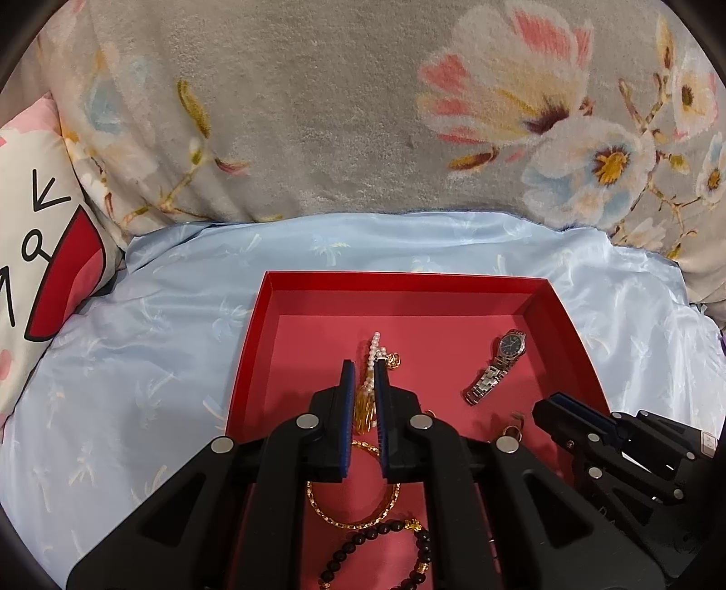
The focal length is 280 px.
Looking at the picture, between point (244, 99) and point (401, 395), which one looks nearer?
point (401, 395)

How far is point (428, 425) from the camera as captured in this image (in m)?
0.076

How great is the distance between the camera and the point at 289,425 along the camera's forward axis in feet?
0.250

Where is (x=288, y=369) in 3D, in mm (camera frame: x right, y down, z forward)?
(-56, 56, 198)

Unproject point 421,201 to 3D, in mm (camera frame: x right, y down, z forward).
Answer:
(69, -109, 310)

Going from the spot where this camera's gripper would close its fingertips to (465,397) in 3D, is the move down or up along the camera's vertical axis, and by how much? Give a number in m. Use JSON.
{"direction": "down", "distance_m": 0.042}

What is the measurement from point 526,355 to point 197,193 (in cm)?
39.2

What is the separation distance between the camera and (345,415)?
0.274 ft

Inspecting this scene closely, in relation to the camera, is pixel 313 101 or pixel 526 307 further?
pixel 526 307

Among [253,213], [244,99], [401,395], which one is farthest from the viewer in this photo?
[253,213]

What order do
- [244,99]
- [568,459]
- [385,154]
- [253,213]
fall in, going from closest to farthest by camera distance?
[568,459] < [244,99] < [385,154] < [253,213]

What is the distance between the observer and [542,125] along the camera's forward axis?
0.206 metres

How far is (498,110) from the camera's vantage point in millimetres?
203

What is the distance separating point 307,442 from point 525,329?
0.234 metres

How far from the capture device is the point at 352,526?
120 mm

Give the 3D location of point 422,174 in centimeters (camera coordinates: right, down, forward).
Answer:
(6.4, -13.0, 27.7)

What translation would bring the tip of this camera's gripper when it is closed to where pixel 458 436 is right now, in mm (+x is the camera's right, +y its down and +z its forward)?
(28, 7, -60)

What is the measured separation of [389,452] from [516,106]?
29.5cm

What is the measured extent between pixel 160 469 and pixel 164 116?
1.051 feet

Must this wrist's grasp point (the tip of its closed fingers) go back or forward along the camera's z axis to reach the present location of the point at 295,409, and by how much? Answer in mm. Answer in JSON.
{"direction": "forward", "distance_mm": 46}

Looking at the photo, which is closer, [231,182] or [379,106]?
[379,106]

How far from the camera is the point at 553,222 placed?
315 millimetres

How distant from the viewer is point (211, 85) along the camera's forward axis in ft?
0.575

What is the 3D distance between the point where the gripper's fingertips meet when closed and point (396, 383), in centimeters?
7.5

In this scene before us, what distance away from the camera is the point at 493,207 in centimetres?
31.0

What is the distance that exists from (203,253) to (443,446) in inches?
11.35

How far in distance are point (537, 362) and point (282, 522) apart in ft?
0.785
